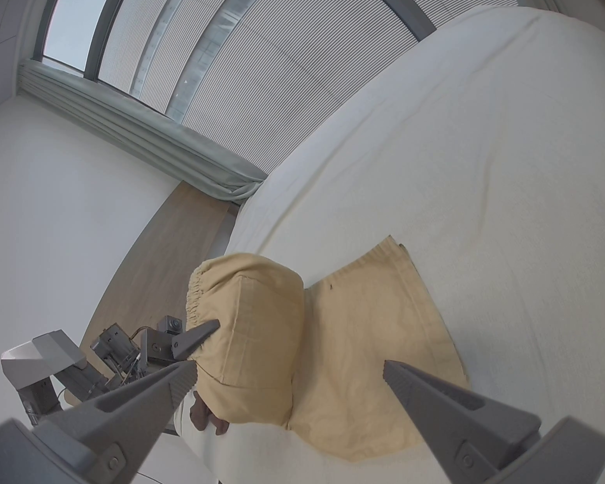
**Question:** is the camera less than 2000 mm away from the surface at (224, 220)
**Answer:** Yes.

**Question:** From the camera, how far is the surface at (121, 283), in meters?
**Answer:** 0.729 m.

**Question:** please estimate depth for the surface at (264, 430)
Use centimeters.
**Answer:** 26.5 cm.

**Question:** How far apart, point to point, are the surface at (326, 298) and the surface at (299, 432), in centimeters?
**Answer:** 21.7 cm.

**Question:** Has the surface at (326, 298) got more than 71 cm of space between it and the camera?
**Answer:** No.

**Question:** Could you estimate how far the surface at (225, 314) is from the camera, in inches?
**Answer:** 7.8 in.

